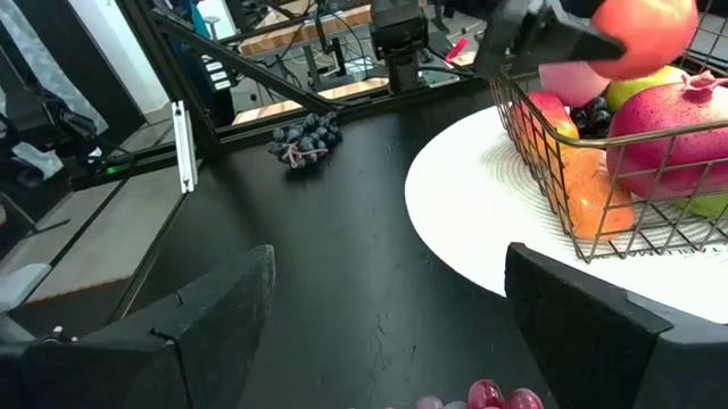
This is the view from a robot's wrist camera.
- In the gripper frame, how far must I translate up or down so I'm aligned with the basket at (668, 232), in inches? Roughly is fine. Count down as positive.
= +3
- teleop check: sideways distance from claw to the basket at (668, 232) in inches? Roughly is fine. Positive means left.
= -9
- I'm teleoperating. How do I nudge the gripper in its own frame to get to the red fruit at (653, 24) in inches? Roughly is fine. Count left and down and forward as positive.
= [-8, -3, +8]
